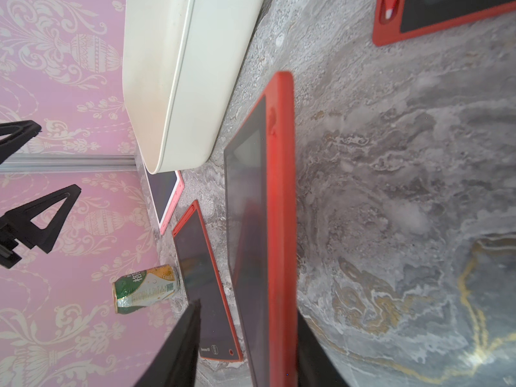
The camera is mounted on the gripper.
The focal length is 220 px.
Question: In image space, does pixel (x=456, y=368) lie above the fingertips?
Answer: No.

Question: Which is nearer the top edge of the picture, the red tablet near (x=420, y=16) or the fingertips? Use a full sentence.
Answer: The red tablet near (x=420, y=16) is closer to the top edge than the fingertips.

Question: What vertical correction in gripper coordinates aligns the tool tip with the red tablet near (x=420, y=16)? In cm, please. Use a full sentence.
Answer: In the tool frame, the vertical correction needed to align with the red tablet near (x=420, y=16) is 11.4 cm up.

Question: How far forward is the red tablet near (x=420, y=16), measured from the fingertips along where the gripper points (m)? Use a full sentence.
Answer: Depth-wise, along the approach, the red tablet near (x=420, y=16) lies in front of the fingers by 0.084 m.

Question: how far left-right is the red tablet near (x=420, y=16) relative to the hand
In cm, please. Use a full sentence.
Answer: Compared with the fingertips, the red tablet near (x=420, y=16) sits off to the side by 9.8 cm to the right.

